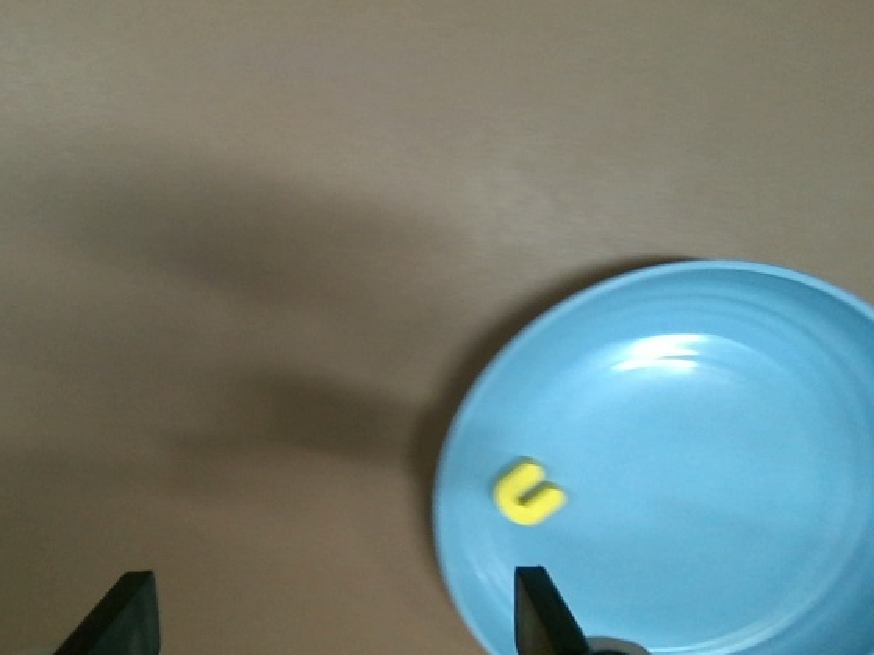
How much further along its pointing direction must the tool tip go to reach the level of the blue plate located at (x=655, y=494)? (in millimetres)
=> 87 millimetres
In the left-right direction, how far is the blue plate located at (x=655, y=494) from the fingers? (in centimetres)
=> 12.9 centimetres to the right
